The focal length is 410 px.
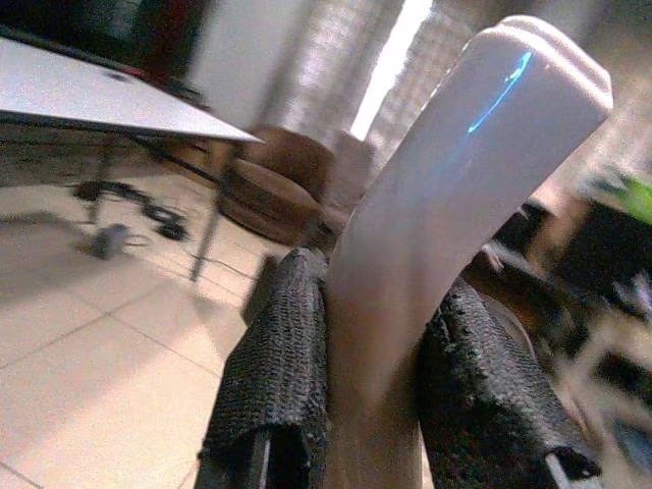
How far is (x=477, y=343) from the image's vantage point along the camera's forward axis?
2.46 inches

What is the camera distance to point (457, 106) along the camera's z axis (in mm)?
65

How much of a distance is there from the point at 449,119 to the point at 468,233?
0.018m

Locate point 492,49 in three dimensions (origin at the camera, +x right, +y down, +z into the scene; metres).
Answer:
(0.026, -0.030, 0.064)

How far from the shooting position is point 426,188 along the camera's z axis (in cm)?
6.4

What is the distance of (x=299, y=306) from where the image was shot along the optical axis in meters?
0.068

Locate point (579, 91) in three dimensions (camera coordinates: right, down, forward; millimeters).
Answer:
(38, -23, 62)

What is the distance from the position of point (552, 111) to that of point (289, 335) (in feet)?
0.171

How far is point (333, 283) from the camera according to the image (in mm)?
72

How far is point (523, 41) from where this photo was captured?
62 mm

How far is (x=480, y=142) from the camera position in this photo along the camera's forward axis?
0.063 metres

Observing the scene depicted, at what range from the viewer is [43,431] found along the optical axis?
84.9 centimetres

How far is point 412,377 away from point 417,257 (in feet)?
0.072

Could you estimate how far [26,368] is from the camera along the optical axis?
0.939m

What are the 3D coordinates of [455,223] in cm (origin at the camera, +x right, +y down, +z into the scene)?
(2.0, -0.3, 6.4)
